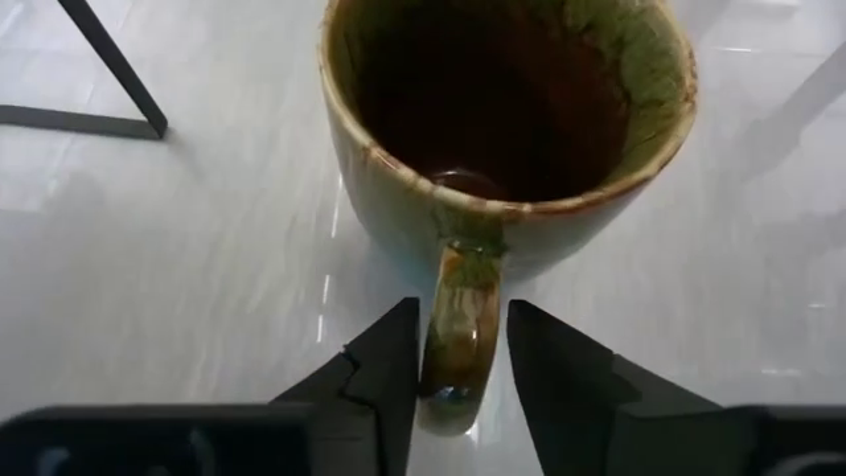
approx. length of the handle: 47 millimetres
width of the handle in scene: 16 millimetres
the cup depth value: 99 millimetres
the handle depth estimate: 99 millimetres
